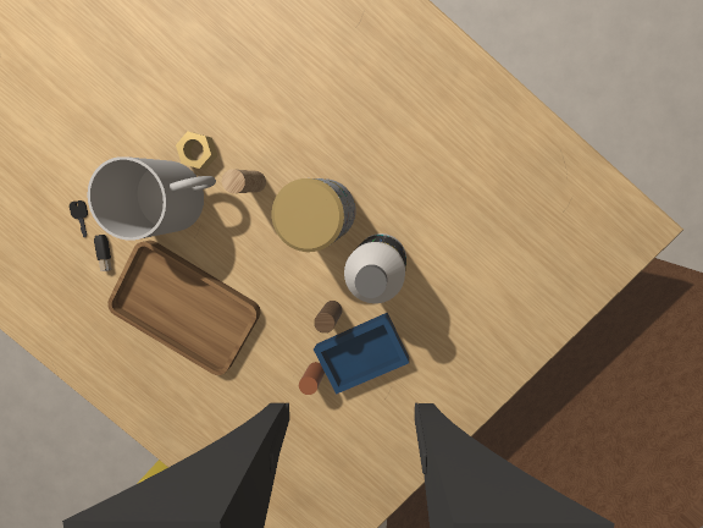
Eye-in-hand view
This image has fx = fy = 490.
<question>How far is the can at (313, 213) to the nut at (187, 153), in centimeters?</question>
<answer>21 cm.</answer>
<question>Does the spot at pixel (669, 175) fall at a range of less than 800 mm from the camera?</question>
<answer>No.</answer>
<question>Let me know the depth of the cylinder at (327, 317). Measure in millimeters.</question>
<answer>561 mm.</answer>
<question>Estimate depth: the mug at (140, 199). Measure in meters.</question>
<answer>0.63 m.</answer>
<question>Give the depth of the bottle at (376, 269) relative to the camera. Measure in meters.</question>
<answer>0.46 m.</answer>
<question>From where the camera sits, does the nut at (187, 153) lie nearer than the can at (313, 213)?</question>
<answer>No.</answer>
